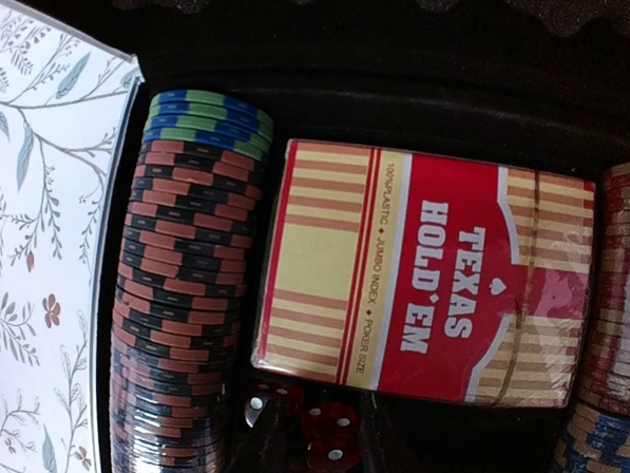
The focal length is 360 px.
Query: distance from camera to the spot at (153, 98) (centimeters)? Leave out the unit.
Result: 9.1
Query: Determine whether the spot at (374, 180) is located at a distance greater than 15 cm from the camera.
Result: nope
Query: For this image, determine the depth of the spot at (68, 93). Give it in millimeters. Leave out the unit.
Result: 153
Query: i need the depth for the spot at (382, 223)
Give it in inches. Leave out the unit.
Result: 3.6
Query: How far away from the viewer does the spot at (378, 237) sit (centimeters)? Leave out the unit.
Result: 9.1
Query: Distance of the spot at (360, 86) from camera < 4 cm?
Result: nope
